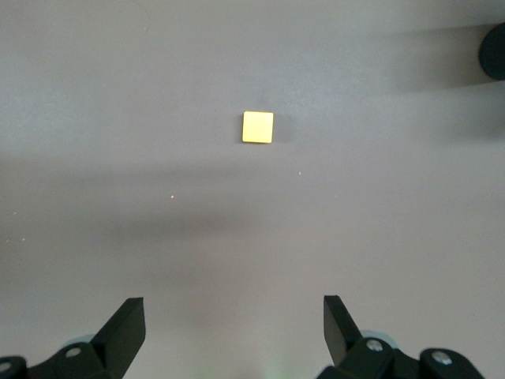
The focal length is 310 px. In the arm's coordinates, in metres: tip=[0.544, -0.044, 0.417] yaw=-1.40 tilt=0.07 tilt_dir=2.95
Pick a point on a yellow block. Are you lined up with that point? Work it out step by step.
Yellow block: pixel (258, 122)
Where the gripper would land: (252, 181)
Gap right in the picture: about 0.012 m
Gap up in the picture: about 0.106 m
Picture right, in the arm's axes = (cos(yaw), sin(yaw)) = (cos(-1.40), sin(-1.40)) = (0.170, -0.985)
Picture up, in the arm's axes = (-sin(yaw), cos(yaw)) = (0.985, 0.170)
Move = gap right * picture right + gap up * picture up = 0.012 * (0.170, -0.985) + 0.106 * (0.985, 0.170) = (0.106, 0.006) m
New position = tip + move = (0.544, -0.044) + (0.106, 0.006) = (0.650, -0.038) m
Length of the move = sqrt(0.106^2 + 0.006^2) = 0.106 m
Lined up (within 0.02 m)? 0.106 >= 0.02, so no
